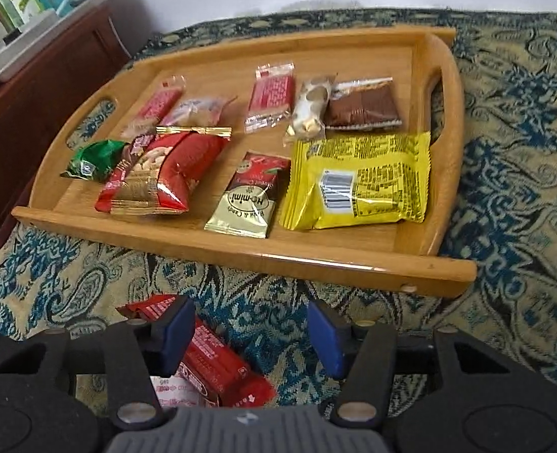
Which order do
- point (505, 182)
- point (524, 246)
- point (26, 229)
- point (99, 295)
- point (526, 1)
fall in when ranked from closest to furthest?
point (524, 246), point (505, 182), point (99, 295), point (26, 229), point (526, 1)

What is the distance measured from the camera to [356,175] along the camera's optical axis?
0.687 ft

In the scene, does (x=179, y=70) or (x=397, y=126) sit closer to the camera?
(x=397, y=126)

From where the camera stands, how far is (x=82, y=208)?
0.992ft

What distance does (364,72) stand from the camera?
305mm

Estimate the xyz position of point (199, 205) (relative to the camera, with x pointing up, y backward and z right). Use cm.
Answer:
(1.4, -25.7, -5.5)

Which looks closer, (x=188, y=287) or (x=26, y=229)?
(x=188, y=287)

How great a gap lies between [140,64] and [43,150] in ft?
0.653

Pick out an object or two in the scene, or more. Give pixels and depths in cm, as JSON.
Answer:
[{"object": "dark red bar", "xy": [213, 356], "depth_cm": 17.9}, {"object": "yellow bag", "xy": [359, 179], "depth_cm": 20.7}, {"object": "wooden tray", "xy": [354, 265], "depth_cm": 17.7}, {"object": "dark wooden cabinet", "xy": [15, 128], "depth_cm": 41.3}, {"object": "red nut bag", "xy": [166, 169], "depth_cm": 23.4}]

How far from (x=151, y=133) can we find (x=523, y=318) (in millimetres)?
310

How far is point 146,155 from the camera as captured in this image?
0.813ft

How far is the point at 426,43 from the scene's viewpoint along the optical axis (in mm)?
283

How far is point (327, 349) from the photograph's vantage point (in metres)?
0.100

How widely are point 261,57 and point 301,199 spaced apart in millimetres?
226

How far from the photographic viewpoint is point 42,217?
11.01 inches

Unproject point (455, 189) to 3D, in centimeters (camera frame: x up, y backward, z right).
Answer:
(1.9, -17.9, 9.1)

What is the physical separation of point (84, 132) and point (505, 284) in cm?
40.0

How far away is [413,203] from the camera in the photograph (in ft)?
0.614
